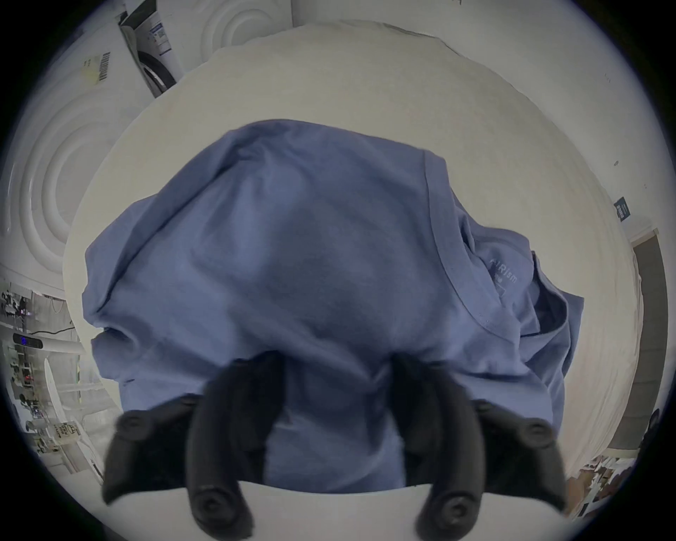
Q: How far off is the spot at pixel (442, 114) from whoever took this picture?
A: 14.9 cm
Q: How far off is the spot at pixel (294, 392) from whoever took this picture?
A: 10.2 cm
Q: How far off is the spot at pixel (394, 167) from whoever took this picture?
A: 12.0 cm
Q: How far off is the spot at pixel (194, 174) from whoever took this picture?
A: 11.1 cm
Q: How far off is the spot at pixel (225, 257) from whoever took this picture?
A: 10.8 cm
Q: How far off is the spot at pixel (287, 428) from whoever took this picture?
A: 9.3 cm
